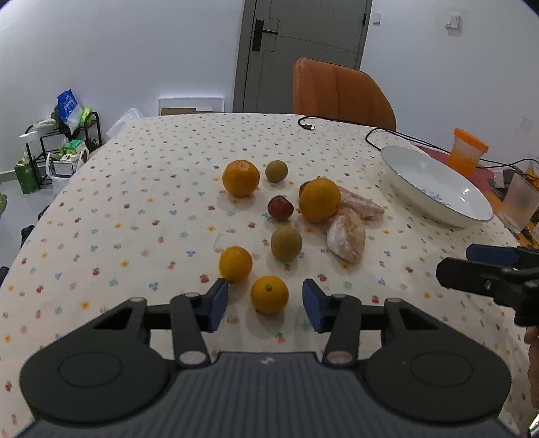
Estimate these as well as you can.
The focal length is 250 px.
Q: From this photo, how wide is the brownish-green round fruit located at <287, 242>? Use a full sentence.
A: The width of the brownish-green round fruit located at <287, 242> is 2.4 centimetres.
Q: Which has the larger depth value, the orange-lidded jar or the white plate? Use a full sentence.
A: Comparing the orange-lidded jar with the white plate, the object at greater depth is the orange-lidded jar.
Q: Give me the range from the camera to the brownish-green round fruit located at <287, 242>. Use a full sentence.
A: The scene depth at the brownish-green round fruit located at <287, 242> is 19.0 centimetres.
